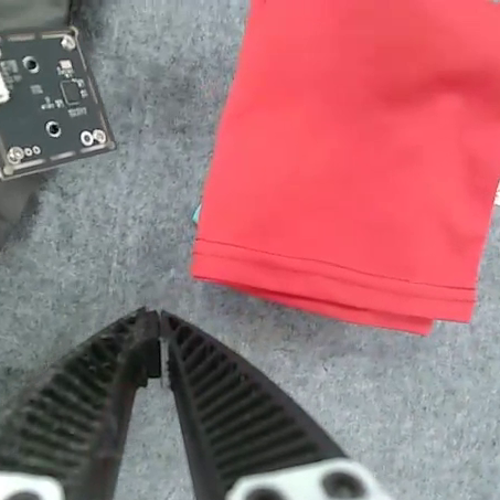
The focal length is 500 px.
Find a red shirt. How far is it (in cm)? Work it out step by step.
Position in the image: (363, 166)
Opposite edges: (224, 110), (499, 181)
Span in pixels = √((499 − 224)² + (181 − 110)²) = 284 px
Real span ≈ 14.4 cm
Depth = focal length × real span ÷ span in pixels = 500 × 14.4 ÷ 284 = 25.4 cm
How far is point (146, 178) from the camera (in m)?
0.28
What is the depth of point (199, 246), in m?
0.24
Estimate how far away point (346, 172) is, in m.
0.25
